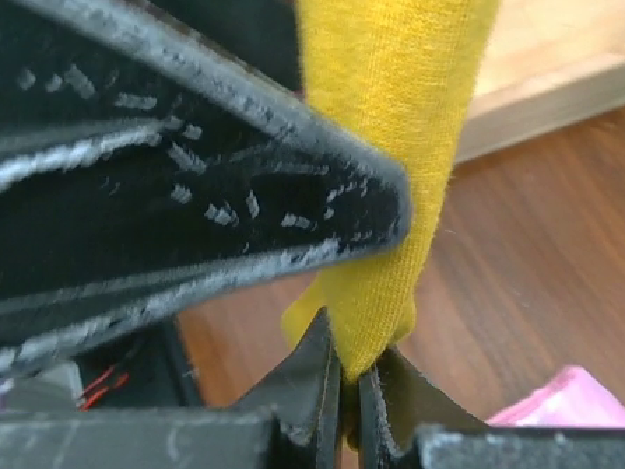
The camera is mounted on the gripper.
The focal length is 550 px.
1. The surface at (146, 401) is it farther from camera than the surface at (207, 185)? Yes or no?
Yes.
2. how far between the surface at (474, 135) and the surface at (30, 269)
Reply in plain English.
Just about 38.6 cm.
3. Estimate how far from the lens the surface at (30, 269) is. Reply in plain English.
I'd say 7.1 cm.
